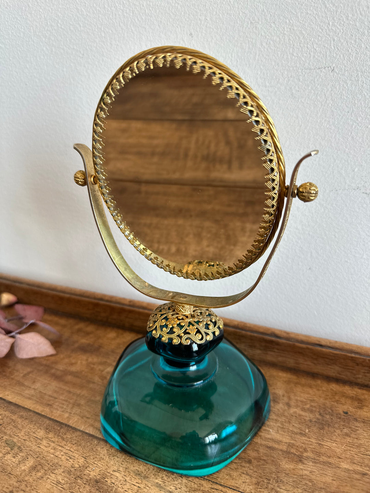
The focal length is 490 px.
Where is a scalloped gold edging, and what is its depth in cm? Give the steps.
Pixel: (244, 107)
Endpoints: (154, 48), (248, 265)
Apparent size = √((248 − 154)² + (265 − 48)²) = 236 px
Real size ≈ 14.3 cm
Distance = focal length × real size ÷ apparent size = 490 × 14.3 ÷ 236 = 29.7 cm
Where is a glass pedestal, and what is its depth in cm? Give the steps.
Pixel: (184, 407)
Endpoints: (101, 410), (268, 405)
Apparent size = √((268 − 101)² + (410 − 405)²) = 167 px
Real size ≈ 12.2 cm
Distance = focal length × real size ÷ apparent size = 490 × 12.2 ÷ 167 = 35.8 cm
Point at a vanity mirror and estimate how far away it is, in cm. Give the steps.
Pixel: (196, 232)
Endpoints: (184, 49), (187, 472)
Apparent size = √((187 − 184)² + (472 − 49)²) = 423 px
Real size ≈ 28.5 cm
Distance = focal length × real size ÷ apparent size = 490 × 28.5 ÷ 423 = 33.0 cm
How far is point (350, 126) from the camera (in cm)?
36.7
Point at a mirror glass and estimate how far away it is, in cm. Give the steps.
Pixel: (187, 167)
Endpoints: (146, 59), (229, 274)
Apparent size = √((229 − 146)² + (274 − 59)²) = 230 px
Real size ≈ 14.5 cm
Distance = focal length × real size ÷ apparent size = 490 × 14.5 ÷ 230 = 30.9 cm
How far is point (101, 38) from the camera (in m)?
0.410
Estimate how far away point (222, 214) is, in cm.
31.2
